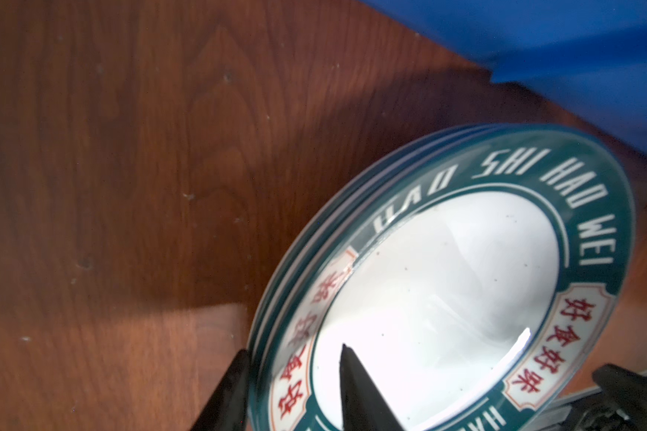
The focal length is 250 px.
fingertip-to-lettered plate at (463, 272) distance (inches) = 3.7
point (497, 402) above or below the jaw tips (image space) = below
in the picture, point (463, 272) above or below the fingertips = above
